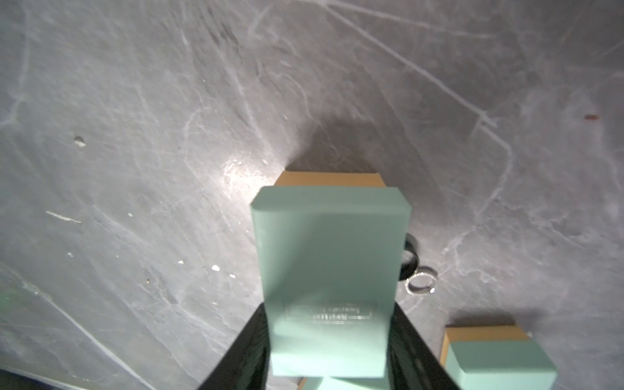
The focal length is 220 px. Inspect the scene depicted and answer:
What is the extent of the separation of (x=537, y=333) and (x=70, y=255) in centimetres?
30.9

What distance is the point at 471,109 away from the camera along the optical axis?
9.6 centimetres

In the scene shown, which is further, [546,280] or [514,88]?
[546,280]

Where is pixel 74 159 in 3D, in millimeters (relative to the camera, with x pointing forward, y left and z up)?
(113, 128, 15)

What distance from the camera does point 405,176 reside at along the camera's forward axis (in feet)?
0.357

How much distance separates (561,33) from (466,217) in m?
0.078

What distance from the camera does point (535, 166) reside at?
4.09 inches

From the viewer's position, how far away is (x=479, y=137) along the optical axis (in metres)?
0.100

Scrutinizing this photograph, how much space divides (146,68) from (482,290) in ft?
0.684

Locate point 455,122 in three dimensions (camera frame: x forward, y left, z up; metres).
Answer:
(0.098, -0.059, 0.028)

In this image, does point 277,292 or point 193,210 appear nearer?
point 277,292

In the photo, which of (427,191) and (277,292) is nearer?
(277,292)

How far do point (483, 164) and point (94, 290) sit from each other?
0.250 m

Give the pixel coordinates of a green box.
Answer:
[327, 253]

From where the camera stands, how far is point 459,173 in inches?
4.21

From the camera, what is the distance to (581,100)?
92 millimetres

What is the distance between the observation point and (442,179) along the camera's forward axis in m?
0.109

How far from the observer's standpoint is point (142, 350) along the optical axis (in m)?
0.175
